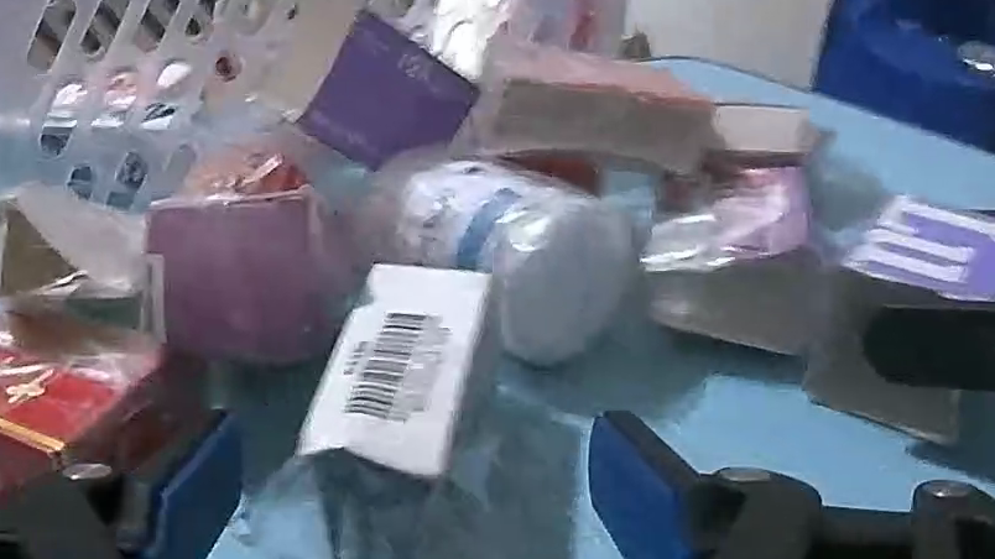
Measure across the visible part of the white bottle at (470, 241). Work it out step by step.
True size ≈ 6.7 cm
Edges: (369, 199), (619, 304)
Size in pixels = √((619 − 369)² + (304 − 199)²) = 271 px
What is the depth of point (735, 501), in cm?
9.9
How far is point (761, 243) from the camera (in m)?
0.209
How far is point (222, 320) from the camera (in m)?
0.191
